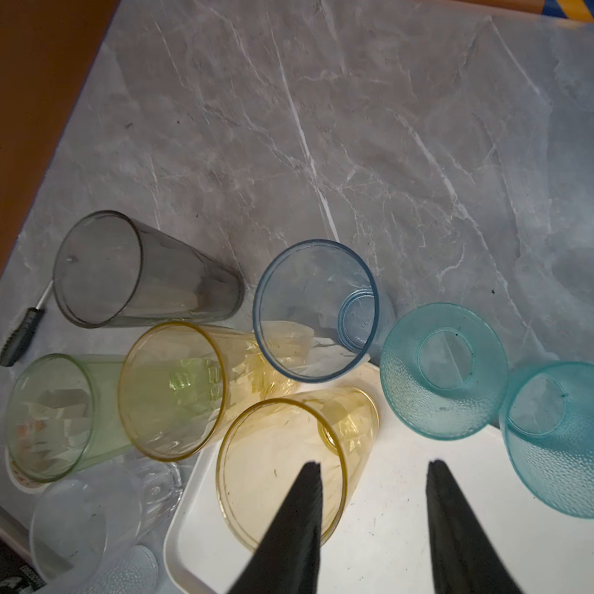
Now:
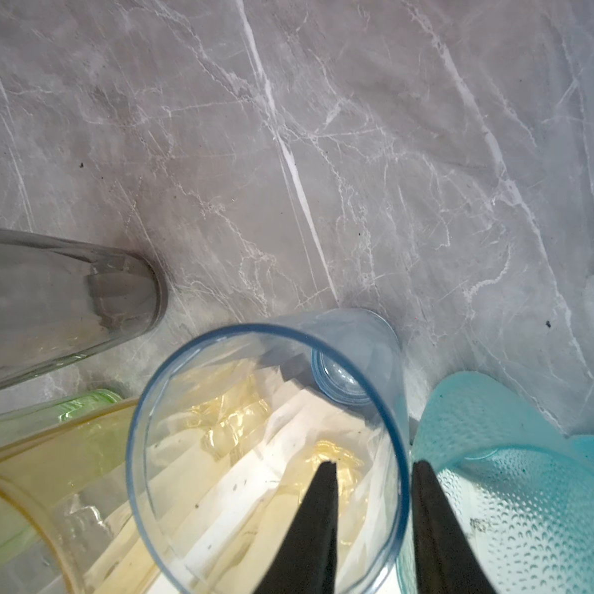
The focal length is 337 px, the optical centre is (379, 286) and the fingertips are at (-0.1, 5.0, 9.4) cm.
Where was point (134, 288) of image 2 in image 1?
[228, 280]
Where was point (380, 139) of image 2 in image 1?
[380, 186]
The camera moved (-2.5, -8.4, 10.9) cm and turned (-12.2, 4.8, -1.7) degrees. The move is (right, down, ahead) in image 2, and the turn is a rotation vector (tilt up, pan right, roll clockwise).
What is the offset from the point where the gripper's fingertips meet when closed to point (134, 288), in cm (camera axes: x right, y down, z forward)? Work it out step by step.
Match in image 1: (228, 280)
Lens distortion: small
With the camera's turn undone = (228, 280) rotated by (12.2, -4.8, 1.7) degrees = (189, 200)
Shift in y = 200 - 288 = -88 px
Pixels from centre = 200 - 286 = -86 px
Depth = (focal length × move down - pixels from centre × move ahead) / shift = (337 × (-8.4) - (-86) × 10.9) / (-88) = (-2830.8 - (-937.4)) / (-88) = -1893.4 / (-88) = 21.5 cm
Right of the camera = (x - centre x) × depth / focal length = (134 - 379) × 21.5 / 337 = -15.6 cm
Down from the camera = (y - centre y) × depth / focal length = (288 - 286) × 21.5 / 337 = 0.1 cm
Offset = (right, down, depth) - fingertips = (-15.6, 0.1, 21.5) - (-0.1, 5.0, 9.4) = (-15.5, -4.9, 12.1) cm
Between the fingers? no
